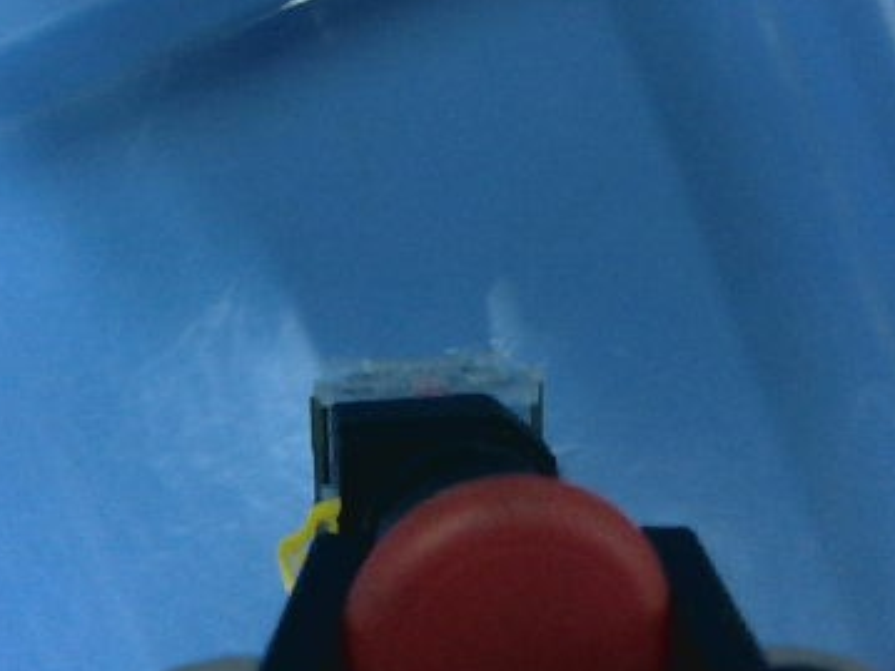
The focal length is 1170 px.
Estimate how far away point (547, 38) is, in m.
0.225
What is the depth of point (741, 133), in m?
0.229
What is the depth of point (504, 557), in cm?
12.6
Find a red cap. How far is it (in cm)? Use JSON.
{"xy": [507, 612], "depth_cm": 12.4}
